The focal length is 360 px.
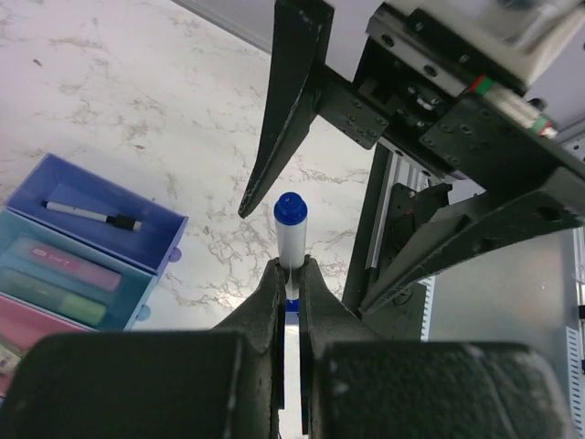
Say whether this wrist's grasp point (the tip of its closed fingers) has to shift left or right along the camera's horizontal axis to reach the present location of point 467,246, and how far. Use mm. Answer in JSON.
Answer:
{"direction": "right", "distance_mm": 78}

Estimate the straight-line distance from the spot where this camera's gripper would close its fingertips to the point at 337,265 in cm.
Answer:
42.8

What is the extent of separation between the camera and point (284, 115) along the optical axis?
16.6 cm

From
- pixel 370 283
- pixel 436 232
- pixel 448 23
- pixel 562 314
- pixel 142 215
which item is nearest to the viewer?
pixel 448 23

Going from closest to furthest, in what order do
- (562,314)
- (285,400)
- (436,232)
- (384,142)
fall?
(285,400), (436,232), (384,142), (562,314)

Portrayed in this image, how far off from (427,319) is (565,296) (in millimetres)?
389

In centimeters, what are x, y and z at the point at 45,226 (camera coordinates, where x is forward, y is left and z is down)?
(36.8, 26.2, 0.6)

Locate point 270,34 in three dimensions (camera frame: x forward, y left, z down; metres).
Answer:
(0.697, 0.054, -0.365)

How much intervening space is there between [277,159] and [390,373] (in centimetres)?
16.2

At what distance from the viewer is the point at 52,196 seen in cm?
43.9

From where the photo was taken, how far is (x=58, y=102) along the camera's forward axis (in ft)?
1.576

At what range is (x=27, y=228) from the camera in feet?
1.256

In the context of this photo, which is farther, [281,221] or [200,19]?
[200,19]

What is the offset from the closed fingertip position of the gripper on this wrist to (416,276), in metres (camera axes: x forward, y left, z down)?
(0.031, -0.061, 0.009)

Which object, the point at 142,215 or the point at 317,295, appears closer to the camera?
the point at 317,295

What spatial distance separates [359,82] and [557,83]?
0.688m

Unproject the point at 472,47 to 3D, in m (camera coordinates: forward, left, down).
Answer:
(0.124, -0.061, -0.061)

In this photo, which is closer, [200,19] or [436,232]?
[436,232]

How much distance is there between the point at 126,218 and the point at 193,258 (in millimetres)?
99

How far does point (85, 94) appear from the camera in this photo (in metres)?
0.498

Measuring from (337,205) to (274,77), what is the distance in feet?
1.497

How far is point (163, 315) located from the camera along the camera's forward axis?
45.0cm

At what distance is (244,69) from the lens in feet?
2.022

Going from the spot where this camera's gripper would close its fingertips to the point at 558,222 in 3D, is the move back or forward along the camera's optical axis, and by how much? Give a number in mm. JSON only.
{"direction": "back", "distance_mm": 19}

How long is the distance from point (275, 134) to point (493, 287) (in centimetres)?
66.4

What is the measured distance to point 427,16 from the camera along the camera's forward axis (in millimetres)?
126

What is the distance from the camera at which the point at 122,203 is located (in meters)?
0.443
